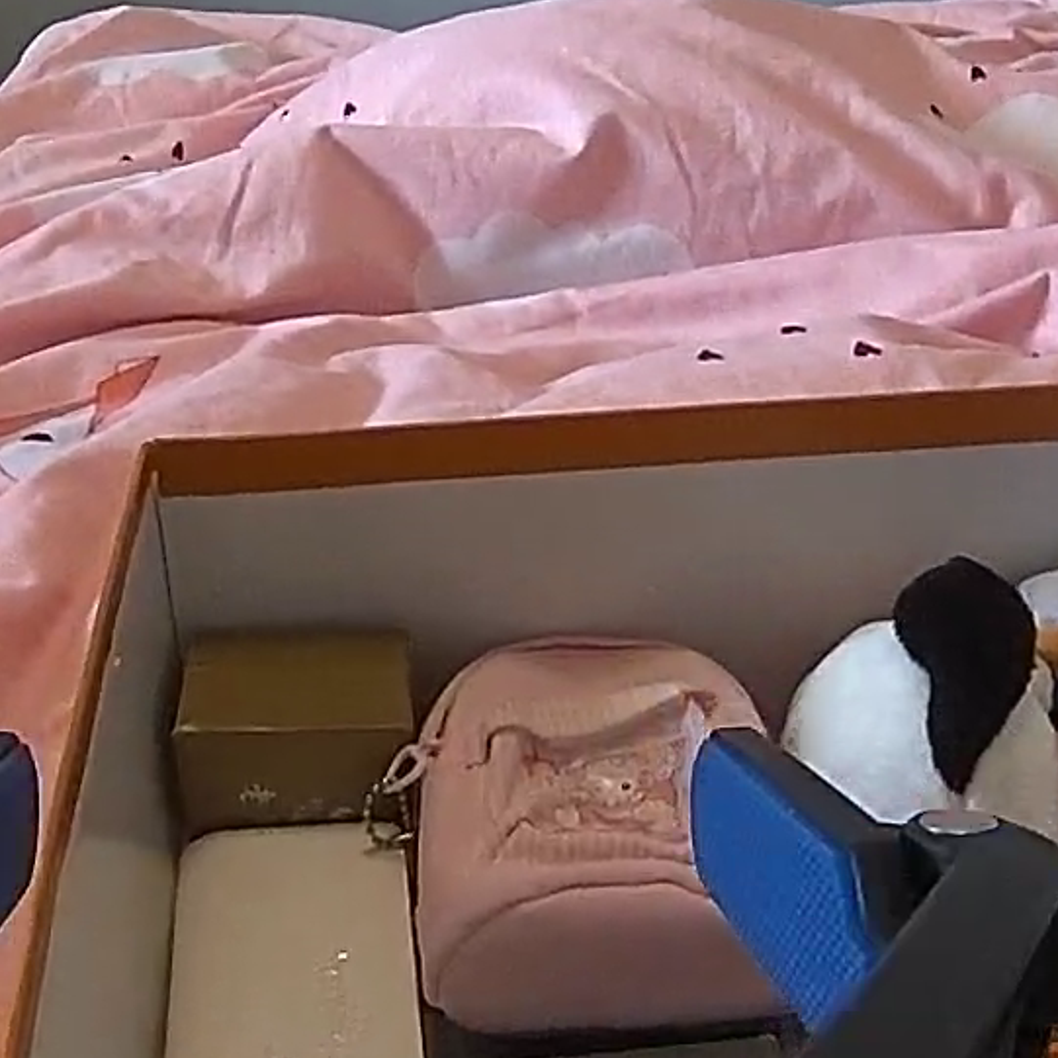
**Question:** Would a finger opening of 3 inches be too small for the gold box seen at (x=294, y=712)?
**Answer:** no

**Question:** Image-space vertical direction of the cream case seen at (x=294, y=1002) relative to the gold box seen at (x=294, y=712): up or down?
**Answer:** down

